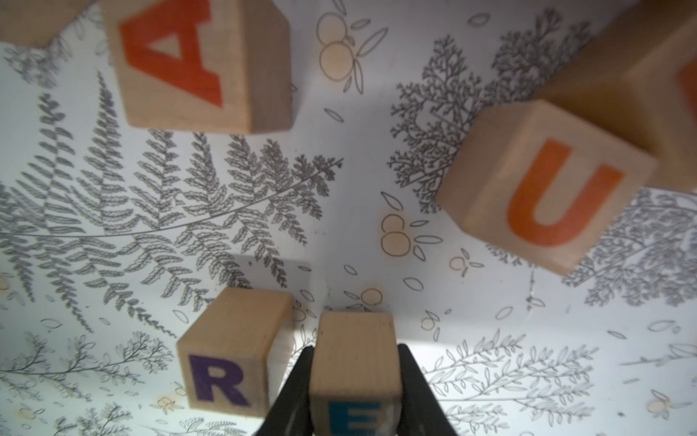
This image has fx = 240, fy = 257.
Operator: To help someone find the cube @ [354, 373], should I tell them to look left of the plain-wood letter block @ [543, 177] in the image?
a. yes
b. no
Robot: a
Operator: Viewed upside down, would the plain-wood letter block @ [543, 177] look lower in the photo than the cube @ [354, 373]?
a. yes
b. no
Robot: a
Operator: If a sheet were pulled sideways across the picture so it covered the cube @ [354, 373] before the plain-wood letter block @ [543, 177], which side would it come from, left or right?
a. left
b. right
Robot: a
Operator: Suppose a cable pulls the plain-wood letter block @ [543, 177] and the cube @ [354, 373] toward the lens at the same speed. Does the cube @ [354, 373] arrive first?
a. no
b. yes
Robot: a
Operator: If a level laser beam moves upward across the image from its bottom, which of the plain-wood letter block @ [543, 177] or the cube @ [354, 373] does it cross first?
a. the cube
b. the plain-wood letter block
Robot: a
